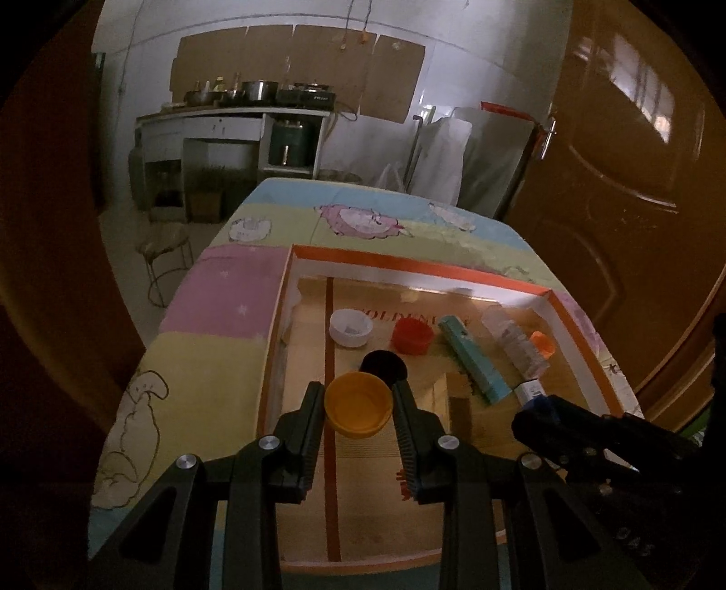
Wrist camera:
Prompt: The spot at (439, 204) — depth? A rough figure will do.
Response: About 51 cm.

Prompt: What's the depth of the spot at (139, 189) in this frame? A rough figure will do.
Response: About 136 cm.

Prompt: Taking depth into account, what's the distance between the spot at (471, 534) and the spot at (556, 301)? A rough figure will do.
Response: About 31 cm.

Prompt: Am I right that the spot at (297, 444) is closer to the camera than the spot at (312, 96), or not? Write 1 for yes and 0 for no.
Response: 1

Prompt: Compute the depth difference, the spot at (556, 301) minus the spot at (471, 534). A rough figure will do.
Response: About 23 cm.

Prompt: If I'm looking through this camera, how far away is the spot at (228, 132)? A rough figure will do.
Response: About 115 cm.

